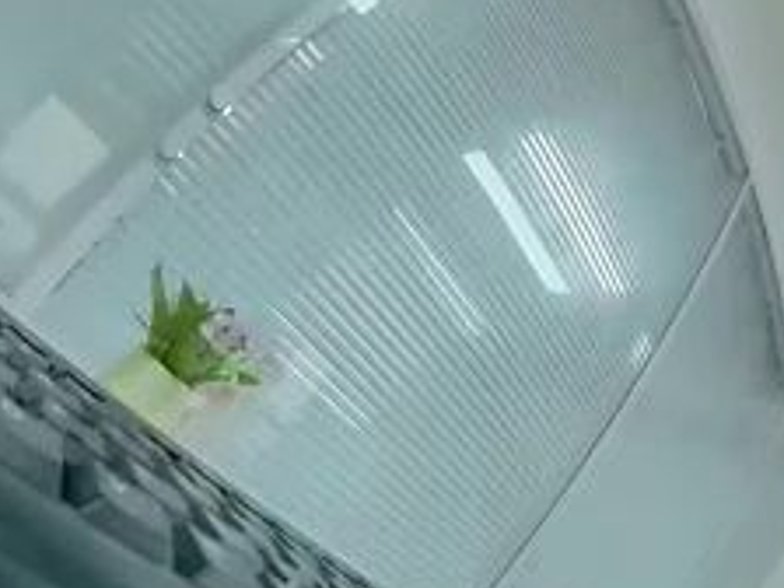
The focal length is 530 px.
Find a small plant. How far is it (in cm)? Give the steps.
Location: (197, 344)
Edges: (151, 310), (262, 384)
Span in pixels = √((262 − 151)² + (384 − 310)²) = 133 px
Actual span ≈ 12.4 cm
Distance = focal length × actual span ÷ span in pixels = 530 × 12.4 ÷ 133 = 49.4 cm
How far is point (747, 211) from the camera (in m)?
1.30
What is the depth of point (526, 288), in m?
0.97
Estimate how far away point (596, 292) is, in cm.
105.5
